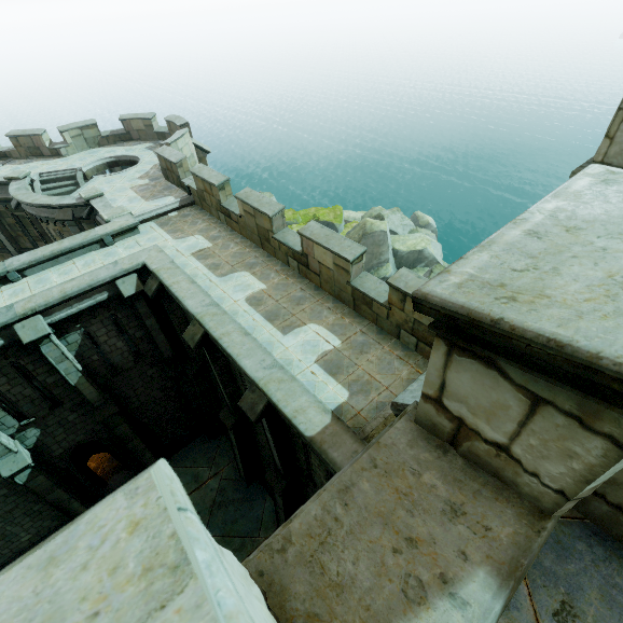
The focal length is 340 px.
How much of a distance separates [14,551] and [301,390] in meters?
16.5

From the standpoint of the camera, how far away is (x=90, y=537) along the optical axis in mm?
605

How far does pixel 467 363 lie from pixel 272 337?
29.5 feet

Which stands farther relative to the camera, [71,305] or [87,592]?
[71,305]

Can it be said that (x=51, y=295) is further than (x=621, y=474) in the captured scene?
Yes

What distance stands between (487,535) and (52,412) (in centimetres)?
1628

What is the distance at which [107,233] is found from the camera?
14239 mm

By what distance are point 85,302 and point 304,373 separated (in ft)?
27.2

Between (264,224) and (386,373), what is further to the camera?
(264,224)

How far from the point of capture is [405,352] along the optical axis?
29.9 feet

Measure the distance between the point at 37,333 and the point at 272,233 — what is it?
8033 mm

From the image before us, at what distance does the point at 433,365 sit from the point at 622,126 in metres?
5.86

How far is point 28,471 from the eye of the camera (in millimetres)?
12922

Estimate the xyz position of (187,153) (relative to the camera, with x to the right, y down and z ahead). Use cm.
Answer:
(-695, -884, 1977)

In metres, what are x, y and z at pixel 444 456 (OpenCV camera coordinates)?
(0.56, 0.61, 1.41)

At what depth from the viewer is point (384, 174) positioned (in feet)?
250

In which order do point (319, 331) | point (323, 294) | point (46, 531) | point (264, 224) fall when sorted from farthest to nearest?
point (46, 531)
point (264, 224)
point (323, 294)
point (319, 331)

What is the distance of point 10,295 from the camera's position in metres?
12.5

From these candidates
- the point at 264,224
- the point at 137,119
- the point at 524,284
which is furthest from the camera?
the point at 137,119

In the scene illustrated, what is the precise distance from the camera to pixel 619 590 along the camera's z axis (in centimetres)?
162

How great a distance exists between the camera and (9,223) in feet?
72.3

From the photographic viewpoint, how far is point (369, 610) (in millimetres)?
1055

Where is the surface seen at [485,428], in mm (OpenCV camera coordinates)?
(621, 417, 1202)
